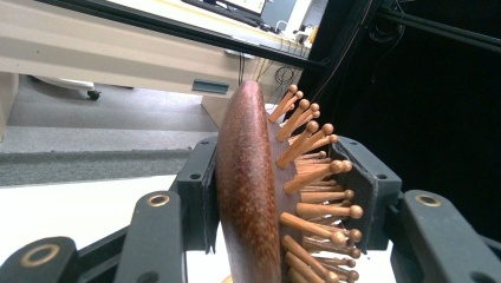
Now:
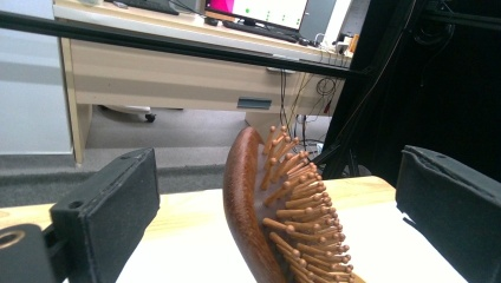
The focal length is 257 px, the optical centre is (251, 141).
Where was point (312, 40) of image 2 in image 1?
[273, 27]
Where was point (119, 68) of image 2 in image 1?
[52, 34]
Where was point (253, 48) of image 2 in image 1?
[211, 28]
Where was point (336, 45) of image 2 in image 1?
[296, 34]
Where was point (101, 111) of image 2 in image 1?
[30, 83]
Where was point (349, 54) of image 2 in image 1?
[308, 45]
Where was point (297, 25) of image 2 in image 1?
[259, 9]
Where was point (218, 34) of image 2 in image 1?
[173, 8]
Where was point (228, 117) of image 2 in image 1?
[183, 100]
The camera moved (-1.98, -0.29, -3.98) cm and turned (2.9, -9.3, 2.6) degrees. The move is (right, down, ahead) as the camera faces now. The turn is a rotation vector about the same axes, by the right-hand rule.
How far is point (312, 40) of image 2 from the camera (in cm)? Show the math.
Same point in image 1: (273, 27)
Lens distortion: small
With the camera's turn undone = (273, 27) rotated by (-2.9, 9.3, -2.6) degrees = (310, 38)
Parallax in x = 310 - 312 = -2 px, too small to triangulate
Depth ~ 159.7 cm
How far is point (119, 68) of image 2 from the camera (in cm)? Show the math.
Same point in image 1: (52, 34)
Lens distortion: small
With the camera's turn undone = (52, 34) rotated by (-2.9, 9.3, -2.6) degrees = (111, 66)
Parallax in x = 111 - 119 = -8 px, too small to triangulate
Depth ~ 114.1 cm
